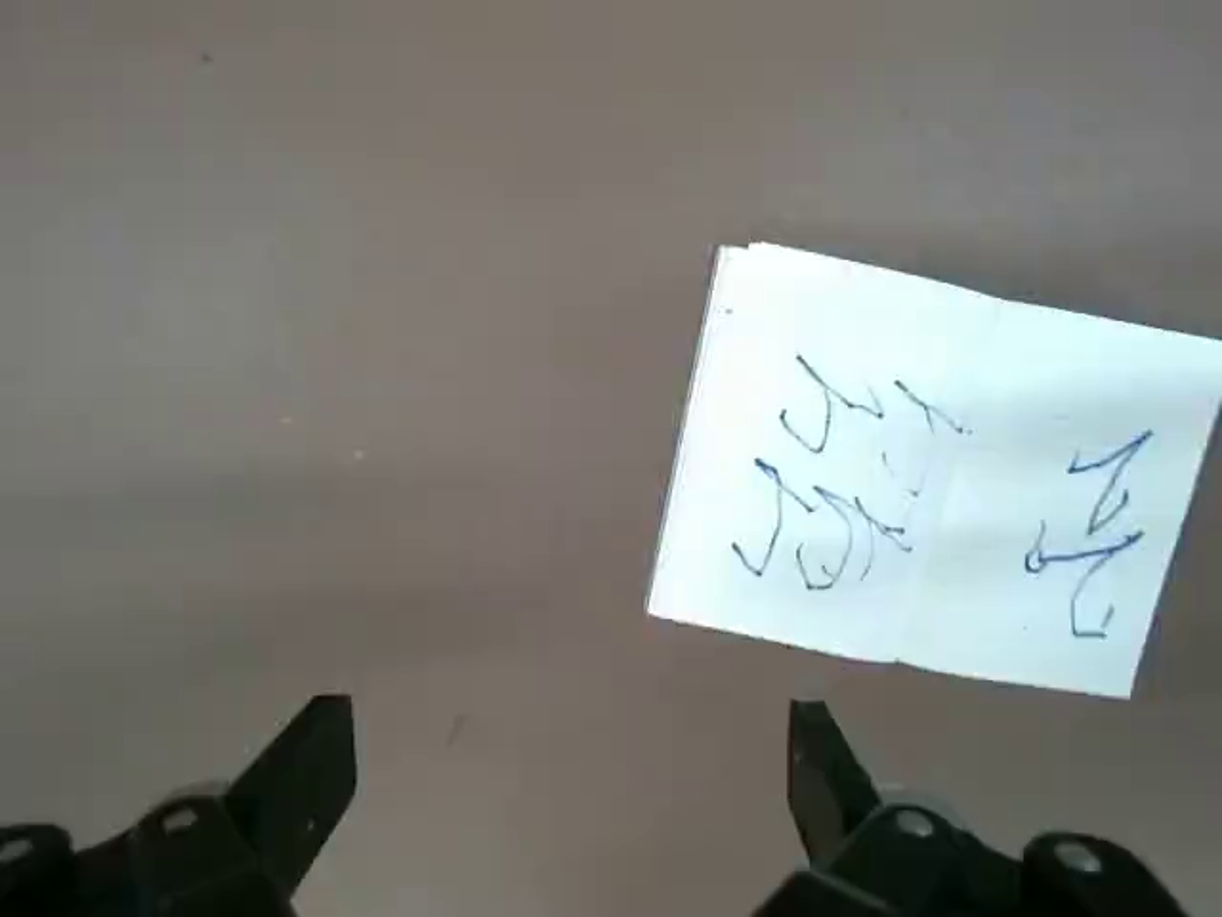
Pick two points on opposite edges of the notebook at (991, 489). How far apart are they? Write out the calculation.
Physical size ≈ 28.6 cm
Edges: (681, 423), (1181, 530)
Size in the image = sqrt((1181 - 681)^2 + (530 - 423)^2) = 511 px
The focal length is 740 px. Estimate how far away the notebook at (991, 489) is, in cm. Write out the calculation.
Distance = focal length * physical size / size in the image = 740 * 28.6 / 511 = 41.4 cm
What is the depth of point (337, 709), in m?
0.139
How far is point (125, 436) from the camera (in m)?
0.424
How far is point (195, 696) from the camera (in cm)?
45.2
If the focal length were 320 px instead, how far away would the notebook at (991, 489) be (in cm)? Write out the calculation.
Distance = focal length * physical size / size in the image = 320 * 28.6 / 511 = 17.9 cm
